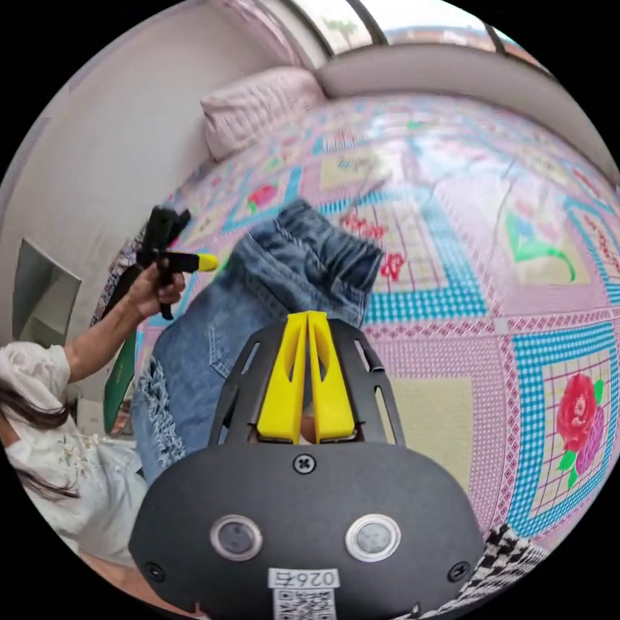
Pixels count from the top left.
| point (416, 301) vs point (417, 224) nearer | Point (416, 301) |
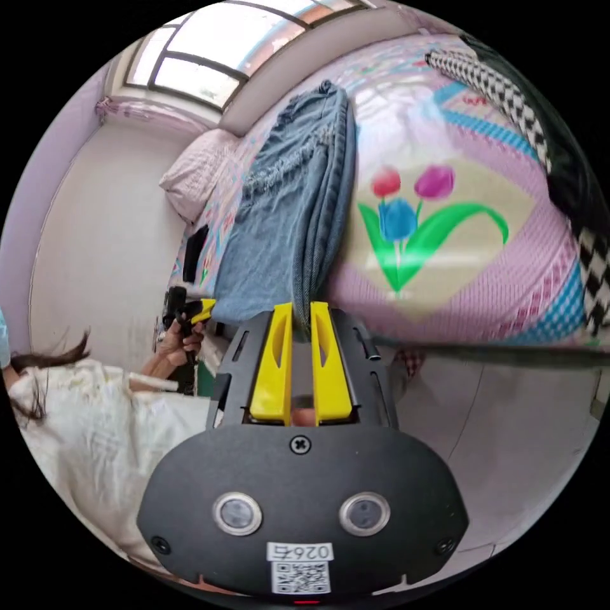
| point (147, 309) vs point (202, 181) nearer | Point (202, 181) |
